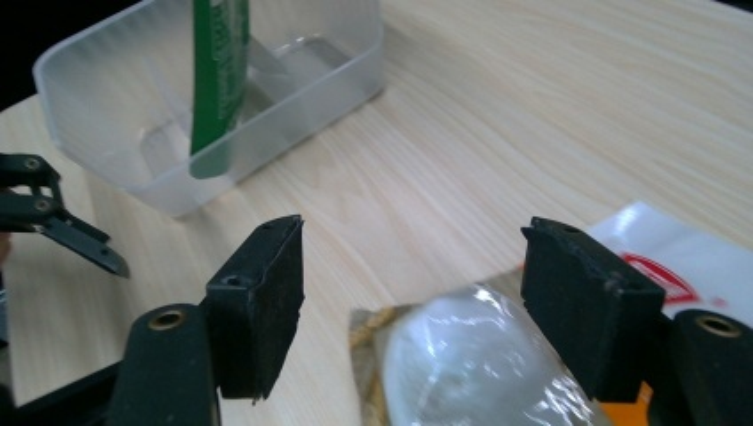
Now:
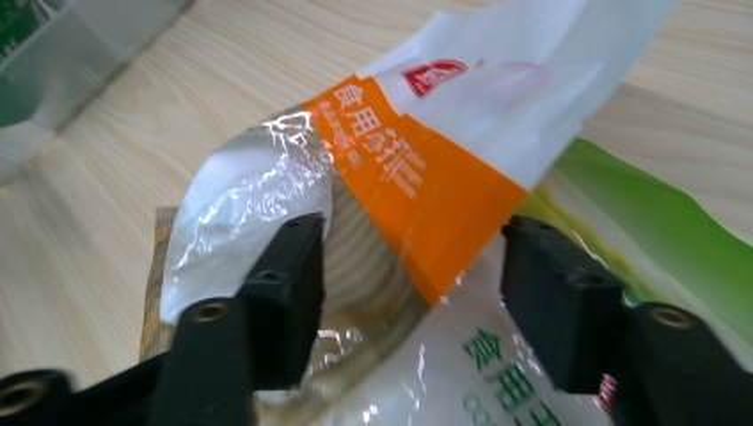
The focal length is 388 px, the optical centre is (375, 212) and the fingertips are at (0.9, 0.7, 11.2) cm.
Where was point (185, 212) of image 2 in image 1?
[418, 351]
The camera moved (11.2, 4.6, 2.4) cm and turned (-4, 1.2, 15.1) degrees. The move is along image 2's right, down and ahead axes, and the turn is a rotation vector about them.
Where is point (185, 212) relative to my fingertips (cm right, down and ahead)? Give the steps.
Same point in image 1: (418, 351)
Lens distortion: small
Corrected for the turn = (418, 351) rotated by (4, -1.2, -15.1) degrees = (439, 307)
Parallax in x = 439 - 185 = 254 px
Pixels from centre = 439 - 375 = 64 px
Depth = (focal length * move right - pixels from centre * move ahead) / parallax = (388 * 11.2 - 64 * 2.4) / 254 = (4345.6 - 153.6) / 254 = 4192 / 254 = 16.5 cm
Right of the camera = (x - centre x) * depth / focal length = (185 - 375) * 16.5 / 388 = -8.1 cm
Down from the camera = (y - centre y) * depth / focal length = (212 - 212) * 16.5 / 388 = 0.0 cm
From the fingertips = (right, down, depth) - fingertips = (-8.1, 0.0, 16.5) - (0.9, 0.7, 11.2) = (-9.0, -0.7, 5.3) cm
Between the fingers? no
